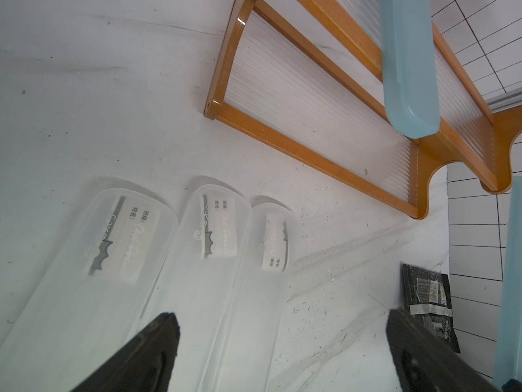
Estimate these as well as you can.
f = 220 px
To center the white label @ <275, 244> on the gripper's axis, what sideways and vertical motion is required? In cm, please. right by 0.3 / down by 10.3
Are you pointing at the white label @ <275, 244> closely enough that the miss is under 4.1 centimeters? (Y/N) N.
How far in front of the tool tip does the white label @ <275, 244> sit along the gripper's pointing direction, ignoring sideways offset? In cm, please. 17.3
